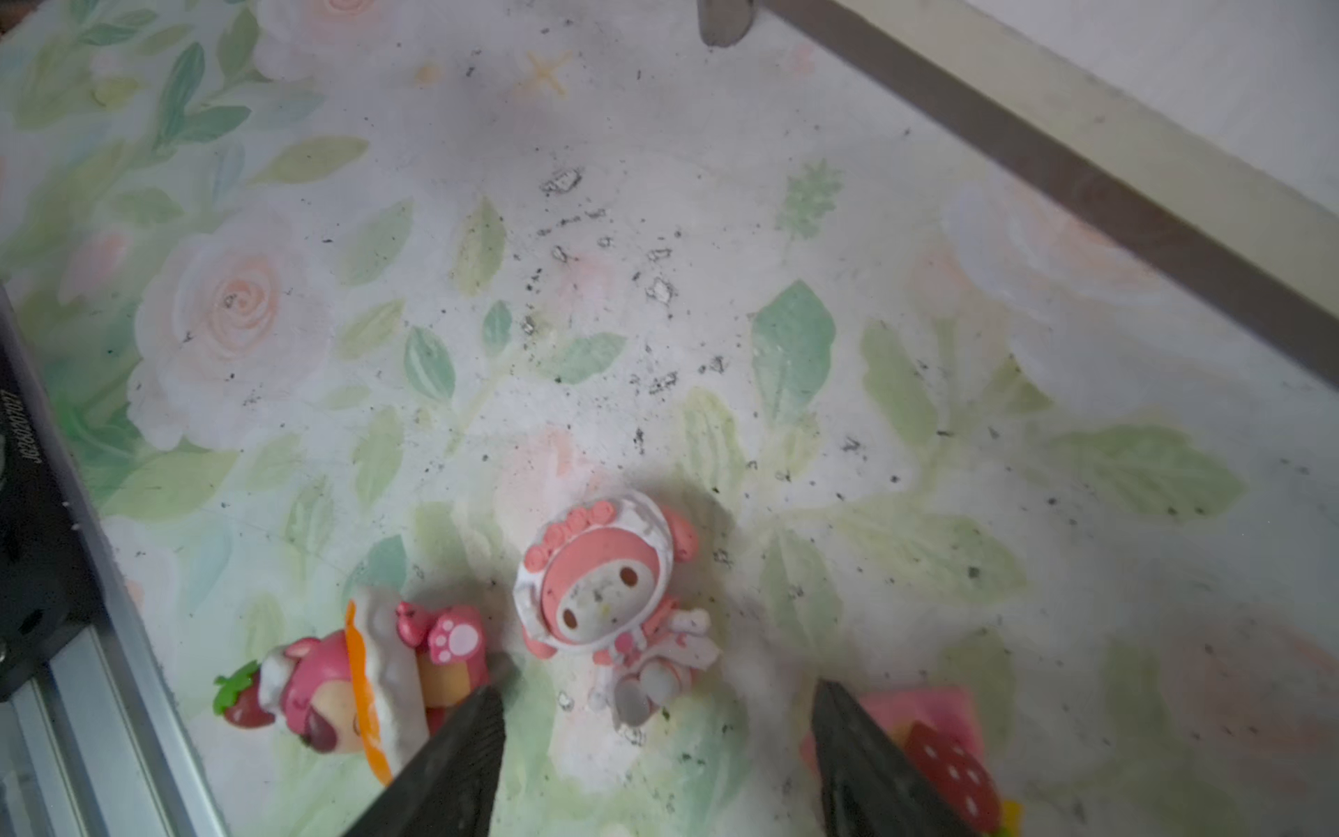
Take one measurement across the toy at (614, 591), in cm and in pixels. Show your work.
Real size ≈ 6.0 cm
Edges: (544, 527), (701, 670)
Size in pixels = sqrt((701 - 544)^2 + (670 - 527)^2) = 212 px
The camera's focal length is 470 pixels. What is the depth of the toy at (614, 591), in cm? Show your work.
Depth = focal length * real size / size in pixels = 470 * 6.0 / 212 = 13.3 cm
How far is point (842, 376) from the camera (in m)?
0.170
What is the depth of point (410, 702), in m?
0.131
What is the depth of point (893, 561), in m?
0.154
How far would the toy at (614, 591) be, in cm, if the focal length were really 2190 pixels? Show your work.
Depth = focal length * real size / size in pixels = 2190 * 6.0 / 212 = 62.0 cm
